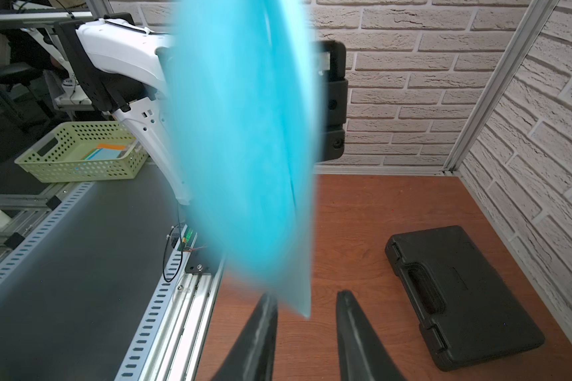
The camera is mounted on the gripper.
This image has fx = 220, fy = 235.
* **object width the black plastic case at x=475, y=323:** 18.5 cm
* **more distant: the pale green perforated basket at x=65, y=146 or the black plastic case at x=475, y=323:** The pale green perforated basket
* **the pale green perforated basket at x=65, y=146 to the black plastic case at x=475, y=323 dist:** 124.8 cm
